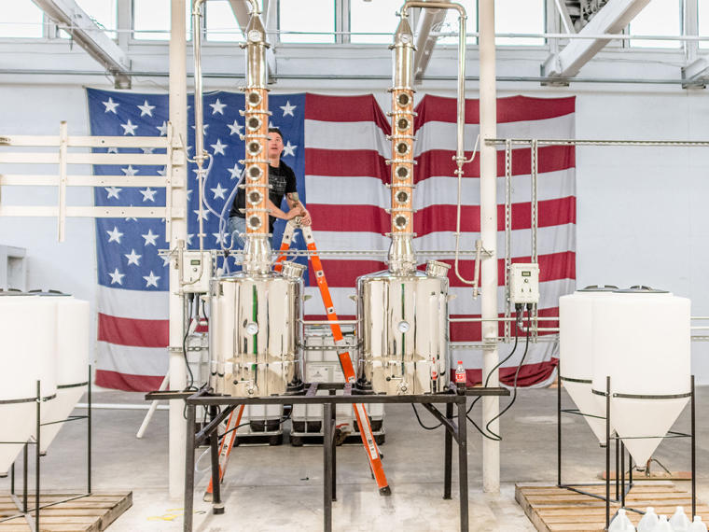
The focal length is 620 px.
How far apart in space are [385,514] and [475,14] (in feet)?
21.1

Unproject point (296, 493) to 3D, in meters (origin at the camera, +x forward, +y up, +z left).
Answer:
(3.72, -1.37, 0.35)

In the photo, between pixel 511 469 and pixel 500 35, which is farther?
pixel 500 35

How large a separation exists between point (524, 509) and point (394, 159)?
2029 mm

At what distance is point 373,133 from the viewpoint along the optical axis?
267 inches

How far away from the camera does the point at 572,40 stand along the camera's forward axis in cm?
679

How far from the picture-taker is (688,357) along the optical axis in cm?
302

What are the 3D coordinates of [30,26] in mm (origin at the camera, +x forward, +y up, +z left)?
(7340, 2835, 3841)

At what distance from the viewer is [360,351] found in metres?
3.13

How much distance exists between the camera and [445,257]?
6773 mm

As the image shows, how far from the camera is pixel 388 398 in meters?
2.94

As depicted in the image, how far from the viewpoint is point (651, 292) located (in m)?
3.03

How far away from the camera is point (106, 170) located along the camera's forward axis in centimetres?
669

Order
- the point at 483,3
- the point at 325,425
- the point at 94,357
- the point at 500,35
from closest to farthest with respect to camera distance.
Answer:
1. the point at 325,425
2. the point at 483,3
3. the point at 500,35
4. the point at 94,357

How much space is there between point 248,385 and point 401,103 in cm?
163

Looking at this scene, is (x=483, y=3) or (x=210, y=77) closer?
(x=483, y=3)

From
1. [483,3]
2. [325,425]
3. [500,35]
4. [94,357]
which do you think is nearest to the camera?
[325,425]

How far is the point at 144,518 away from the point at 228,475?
853mm

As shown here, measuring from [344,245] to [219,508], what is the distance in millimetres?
3827

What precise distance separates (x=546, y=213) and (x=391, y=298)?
4.60 m

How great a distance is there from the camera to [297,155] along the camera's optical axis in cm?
673

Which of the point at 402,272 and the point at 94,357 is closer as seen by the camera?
the point at 402,272

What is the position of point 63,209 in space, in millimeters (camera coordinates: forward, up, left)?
(3598, 328, 1688)
